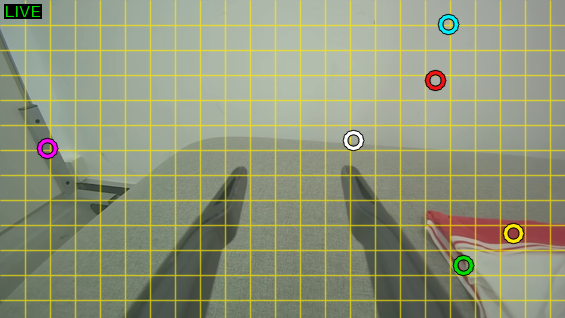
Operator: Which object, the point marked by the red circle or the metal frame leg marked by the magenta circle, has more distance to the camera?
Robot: The metal frame leg marked by the magenta circle
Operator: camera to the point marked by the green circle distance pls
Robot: 8.5 inches
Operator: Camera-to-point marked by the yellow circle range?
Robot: 9.2 inches
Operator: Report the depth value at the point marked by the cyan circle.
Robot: 19.9 inches
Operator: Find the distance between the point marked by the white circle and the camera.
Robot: 26.0 inches
